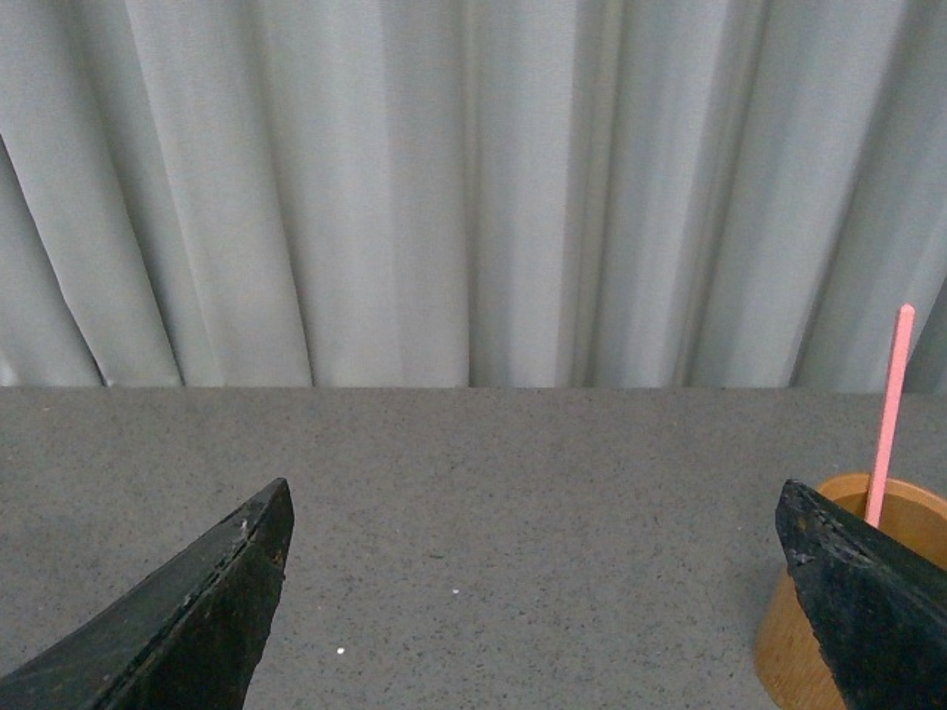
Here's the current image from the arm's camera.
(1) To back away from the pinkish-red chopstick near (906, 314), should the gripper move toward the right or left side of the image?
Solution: left
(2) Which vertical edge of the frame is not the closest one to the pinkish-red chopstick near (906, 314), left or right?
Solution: left
